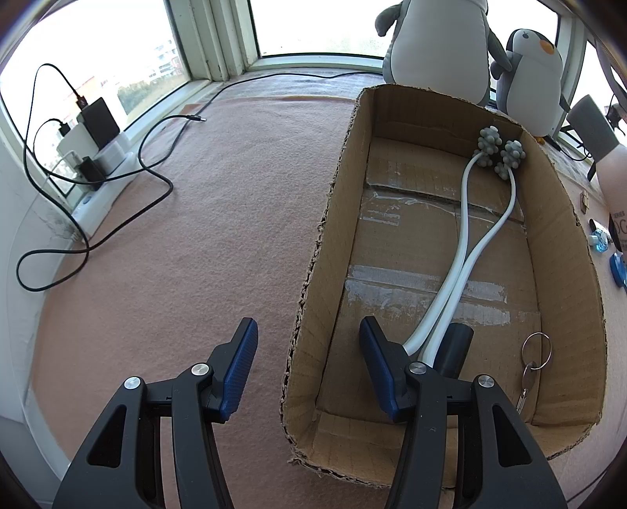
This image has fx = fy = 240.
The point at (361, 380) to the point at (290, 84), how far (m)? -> 0.427m
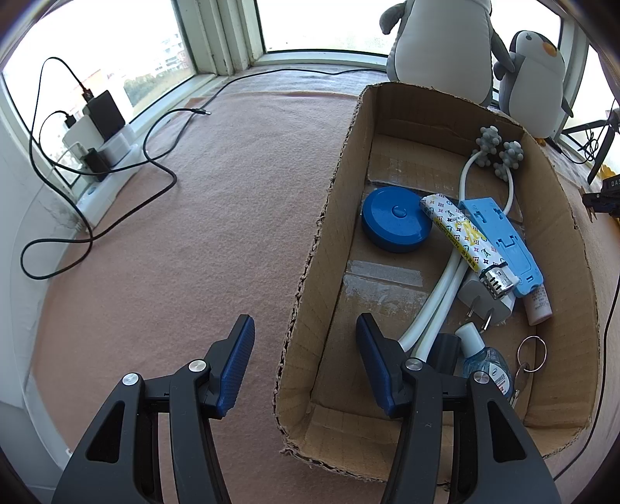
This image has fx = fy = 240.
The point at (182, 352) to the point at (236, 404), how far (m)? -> 0.050m
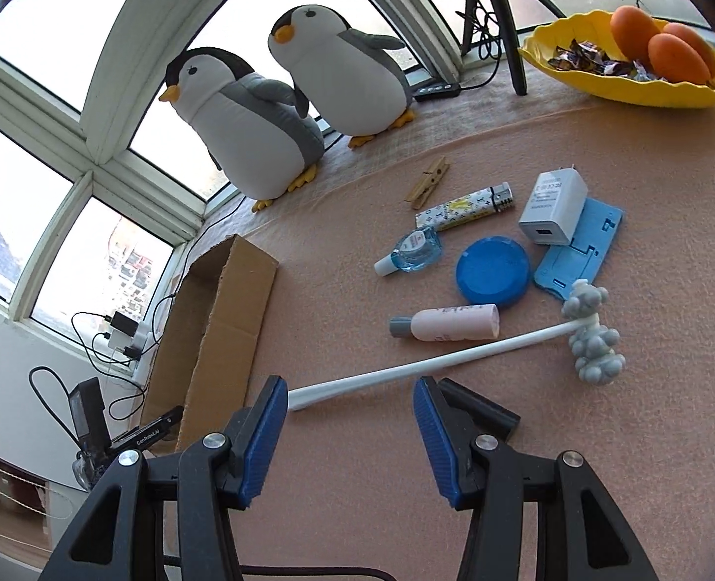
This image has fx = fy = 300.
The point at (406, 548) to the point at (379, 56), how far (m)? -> 0.465m
